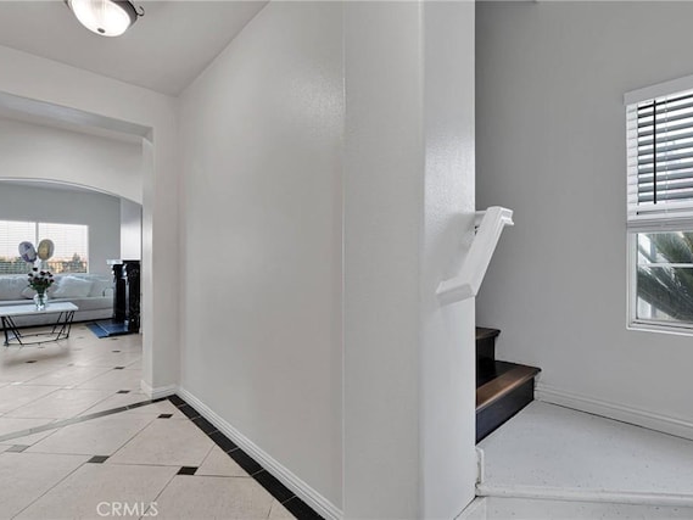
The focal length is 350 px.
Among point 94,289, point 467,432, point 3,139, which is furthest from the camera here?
point 94,289

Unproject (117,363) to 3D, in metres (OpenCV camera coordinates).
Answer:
(-2.76, 1.25, 4.15)

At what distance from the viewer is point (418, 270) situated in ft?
3.36

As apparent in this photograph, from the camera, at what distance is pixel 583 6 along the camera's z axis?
203cm

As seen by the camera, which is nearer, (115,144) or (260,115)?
(260,115)

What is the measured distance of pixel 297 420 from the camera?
5.86 ft

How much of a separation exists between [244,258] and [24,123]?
4.69 m

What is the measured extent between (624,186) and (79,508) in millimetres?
3247

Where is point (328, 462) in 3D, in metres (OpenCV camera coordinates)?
(-0.08, 0.93, 1.61)

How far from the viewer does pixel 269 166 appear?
6.57 ft

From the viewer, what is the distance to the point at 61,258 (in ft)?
28.3

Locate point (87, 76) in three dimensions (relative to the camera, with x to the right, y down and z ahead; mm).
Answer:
(-2088, -1479, 2774)

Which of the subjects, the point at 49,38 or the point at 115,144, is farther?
the point at 115,144

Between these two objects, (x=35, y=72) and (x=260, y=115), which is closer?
(x=260, y=115)

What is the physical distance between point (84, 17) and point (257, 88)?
100cm

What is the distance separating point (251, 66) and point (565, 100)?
6.33 feet

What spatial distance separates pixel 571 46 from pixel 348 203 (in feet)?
6.15

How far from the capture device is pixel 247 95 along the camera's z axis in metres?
2.24

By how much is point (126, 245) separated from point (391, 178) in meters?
8.26

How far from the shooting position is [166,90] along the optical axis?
10.2 ft

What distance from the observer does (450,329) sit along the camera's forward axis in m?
1.13

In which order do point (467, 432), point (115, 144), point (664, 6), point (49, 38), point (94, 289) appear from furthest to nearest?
point (94, 289) → point (115, 144) → point (49, 38) → point (664, 6) → point (467, 432)

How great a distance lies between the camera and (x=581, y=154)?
205cm
